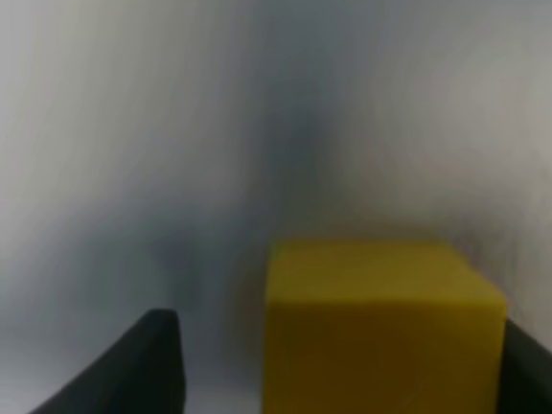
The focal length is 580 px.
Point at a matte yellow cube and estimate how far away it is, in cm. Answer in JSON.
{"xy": [383, 337], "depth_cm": 9.5}
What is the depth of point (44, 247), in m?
0.13
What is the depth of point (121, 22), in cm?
12.6
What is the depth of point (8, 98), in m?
0.13
